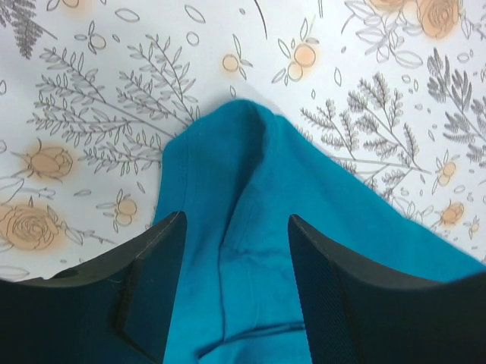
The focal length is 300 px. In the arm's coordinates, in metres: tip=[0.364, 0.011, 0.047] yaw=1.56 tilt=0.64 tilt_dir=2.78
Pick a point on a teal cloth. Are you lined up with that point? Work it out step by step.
Teal cloth: at (241, 171)
Where the gripper would land, going straight down: (223, 203)
Gap right in the image ≈ 0.010 m
Gap up in the image ≈ 0.020 m
Image right, in the arm's axes = (cos(yaw), sin(yaw)) = (cos(1.56), sin(1.56)) = (0.011, 1.000)
Image up, in the arm's axes = (-sin(yaw), cos(yaw)) = (-1.000, 0.011)
Move = gap right × image right + gap up × image up = 0.010 × (0.011, 1.000) + 0.020 × (-1.000, 0.011) = (-0.020, 0.010) m
New position = tip + move = (0.364, 0.011) + (-0.020, 0.010) = (0.344, 0.021) m
Length of the move = √((-0.020)² + 0.010²) = 0.022 m
Lined up (within 0.02 m)? 0.022 ≥ 0.02, so no
